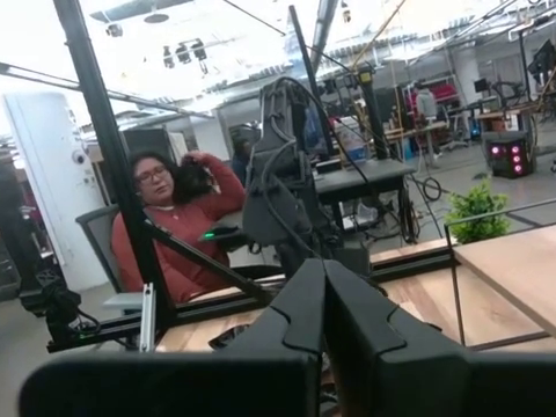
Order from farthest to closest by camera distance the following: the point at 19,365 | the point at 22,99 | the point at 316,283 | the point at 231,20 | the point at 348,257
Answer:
the point at 231,20
the point at 22,99
the point at 19,365
the point at 348,257
the point at 316,283

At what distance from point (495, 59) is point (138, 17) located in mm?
3955

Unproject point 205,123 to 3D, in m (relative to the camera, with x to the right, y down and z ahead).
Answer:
(-0.846, -1.000, 4.468)

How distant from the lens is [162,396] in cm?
3.7

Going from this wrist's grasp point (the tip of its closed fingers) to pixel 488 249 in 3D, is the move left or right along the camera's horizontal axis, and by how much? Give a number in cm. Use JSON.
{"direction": "right", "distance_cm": 23.2}

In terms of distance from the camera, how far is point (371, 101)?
1699mm

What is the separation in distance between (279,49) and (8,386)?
3.852 meters

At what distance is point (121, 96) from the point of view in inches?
165.89

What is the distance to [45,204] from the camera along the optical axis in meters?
3.542

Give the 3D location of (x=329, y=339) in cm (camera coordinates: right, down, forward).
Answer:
(1.2, 3.2, 9.0)

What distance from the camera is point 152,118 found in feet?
14.328

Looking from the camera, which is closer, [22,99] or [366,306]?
[366,306]

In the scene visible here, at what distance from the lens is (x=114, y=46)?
390.9 centimetres

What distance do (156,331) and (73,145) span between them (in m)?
3.508

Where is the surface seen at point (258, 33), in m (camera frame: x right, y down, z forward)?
(-0.207, -1.934, 4.168)

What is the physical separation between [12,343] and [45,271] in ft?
9.631

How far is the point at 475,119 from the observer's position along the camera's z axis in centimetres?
448.9

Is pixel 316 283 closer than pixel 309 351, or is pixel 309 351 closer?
pixel 309 351

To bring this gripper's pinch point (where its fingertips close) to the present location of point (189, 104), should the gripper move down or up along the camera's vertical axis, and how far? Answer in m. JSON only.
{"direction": "up", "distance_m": 1.216}

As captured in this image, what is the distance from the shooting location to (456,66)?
4.433 metres

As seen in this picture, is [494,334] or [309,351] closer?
[309,351]

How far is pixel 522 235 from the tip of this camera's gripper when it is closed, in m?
0.443

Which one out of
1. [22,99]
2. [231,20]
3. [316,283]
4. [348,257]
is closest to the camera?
[316,283]

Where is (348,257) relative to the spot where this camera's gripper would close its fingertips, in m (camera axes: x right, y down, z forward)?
(0.074, 0.042, 0.358)

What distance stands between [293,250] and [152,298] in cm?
42.9

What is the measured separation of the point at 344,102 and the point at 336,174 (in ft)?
1.335

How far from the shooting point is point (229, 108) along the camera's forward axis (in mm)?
4453
